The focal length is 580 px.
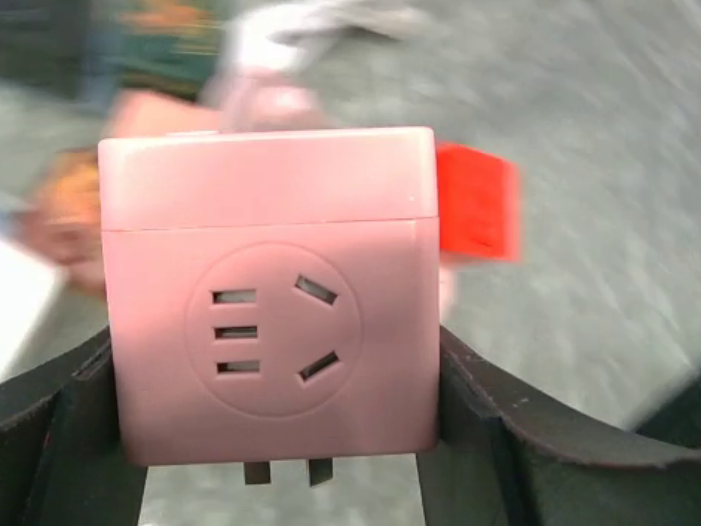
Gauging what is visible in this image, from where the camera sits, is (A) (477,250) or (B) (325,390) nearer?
(B) (325,390)

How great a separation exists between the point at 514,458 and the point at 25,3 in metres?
0.303

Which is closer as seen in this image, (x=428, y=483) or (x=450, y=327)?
(x=428, y=483)

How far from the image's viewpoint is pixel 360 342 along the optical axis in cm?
10.5

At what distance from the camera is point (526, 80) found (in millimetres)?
495

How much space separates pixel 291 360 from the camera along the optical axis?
0.342 ft

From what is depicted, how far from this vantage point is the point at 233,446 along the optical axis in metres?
0.106

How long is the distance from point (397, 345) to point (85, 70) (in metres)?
0.258

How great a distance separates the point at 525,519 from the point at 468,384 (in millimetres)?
31

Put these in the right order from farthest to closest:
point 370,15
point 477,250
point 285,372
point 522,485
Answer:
point 370,15, point 477,250, point 285,372, point 522,485

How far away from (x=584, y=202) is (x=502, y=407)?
449 millimetres

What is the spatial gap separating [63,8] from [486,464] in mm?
293

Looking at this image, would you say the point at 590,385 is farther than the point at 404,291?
Yes

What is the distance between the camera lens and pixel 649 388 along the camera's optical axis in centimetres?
48.7

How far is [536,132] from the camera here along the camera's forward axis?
1.606 feet

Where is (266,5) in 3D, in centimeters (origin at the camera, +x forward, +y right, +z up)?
(41.5, -6.1, 18.7)

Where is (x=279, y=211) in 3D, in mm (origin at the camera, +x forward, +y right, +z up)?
(101, -12, 9)

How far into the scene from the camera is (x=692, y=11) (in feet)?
1.957

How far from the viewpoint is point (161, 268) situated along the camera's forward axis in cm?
10.0

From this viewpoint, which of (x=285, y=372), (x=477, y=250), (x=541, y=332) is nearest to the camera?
(x=285, y=372)

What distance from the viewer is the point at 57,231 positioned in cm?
25.3

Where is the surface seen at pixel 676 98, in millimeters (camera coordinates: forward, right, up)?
(563, 308, 155)
